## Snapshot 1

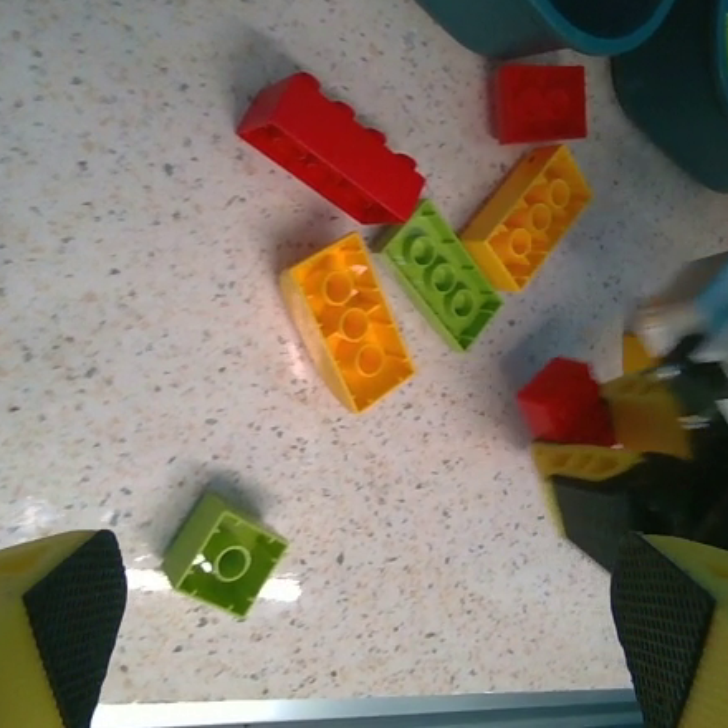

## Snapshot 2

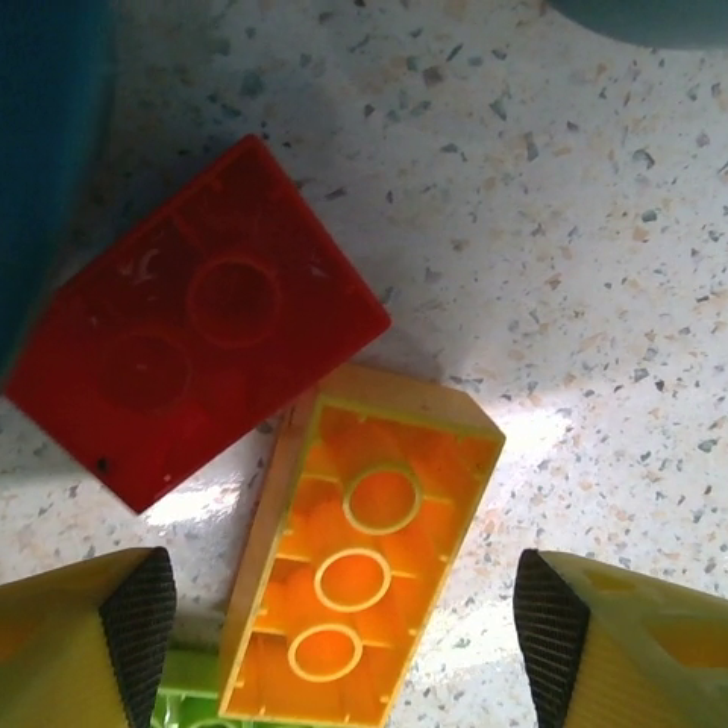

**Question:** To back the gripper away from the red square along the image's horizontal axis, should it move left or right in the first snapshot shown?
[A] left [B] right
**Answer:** A

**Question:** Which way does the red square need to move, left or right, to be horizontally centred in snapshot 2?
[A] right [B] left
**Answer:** A

